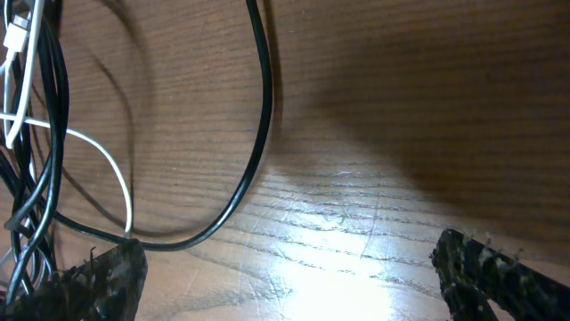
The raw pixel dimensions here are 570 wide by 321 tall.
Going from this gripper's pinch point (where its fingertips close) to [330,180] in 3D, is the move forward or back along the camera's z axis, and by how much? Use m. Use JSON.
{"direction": "forward", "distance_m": 0.039}

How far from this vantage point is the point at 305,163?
0.138 m

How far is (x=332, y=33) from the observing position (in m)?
0.126

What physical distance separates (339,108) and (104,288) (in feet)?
0.347

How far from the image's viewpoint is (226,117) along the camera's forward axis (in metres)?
0.151

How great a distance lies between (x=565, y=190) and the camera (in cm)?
10.2

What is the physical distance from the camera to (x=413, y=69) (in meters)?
0.116

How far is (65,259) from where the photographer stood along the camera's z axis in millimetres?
219

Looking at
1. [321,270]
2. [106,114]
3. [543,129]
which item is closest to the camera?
[543,129]

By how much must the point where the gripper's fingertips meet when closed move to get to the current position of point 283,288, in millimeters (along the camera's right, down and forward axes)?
(1, 32, 55)

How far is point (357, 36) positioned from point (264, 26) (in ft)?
0.145

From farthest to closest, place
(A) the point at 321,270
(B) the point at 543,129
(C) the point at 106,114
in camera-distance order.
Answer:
(C) the point at 106,114 > (A) the point at 321,270 > (B) the point at 543,129

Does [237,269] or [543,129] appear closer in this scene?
[543,129]

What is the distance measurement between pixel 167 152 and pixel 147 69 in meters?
0.050

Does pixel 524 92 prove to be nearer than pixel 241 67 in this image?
Yes

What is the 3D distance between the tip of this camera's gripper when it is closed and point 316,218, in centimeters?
4.7

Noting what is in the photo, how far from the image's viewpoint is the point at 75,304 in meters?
0.063

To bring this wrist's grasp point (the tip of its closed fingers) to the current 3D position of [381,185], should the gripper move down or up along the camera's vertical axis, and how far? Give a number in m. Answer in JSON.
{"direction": "up", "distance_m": 0.023}

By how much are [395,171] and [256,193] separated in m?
0.069

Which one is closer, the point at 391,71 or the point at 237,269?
the point at 391,71

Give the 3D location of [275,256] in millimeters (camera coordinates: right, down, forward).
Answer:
(-3, 50, 150)

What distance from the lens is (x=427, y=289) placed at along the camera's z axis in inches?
4.84

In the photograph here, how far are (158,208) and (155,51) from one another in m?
0.093

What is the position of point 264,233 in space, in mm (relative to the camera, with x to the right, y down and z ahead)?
(-9, 38, 150)

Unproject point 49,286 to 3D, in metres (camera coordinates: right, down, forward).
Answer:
(-0.052, 0.029, 0.064)

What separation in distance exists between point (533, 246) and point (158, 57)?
0.641ft

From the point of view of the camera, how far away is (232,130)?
0.151 m
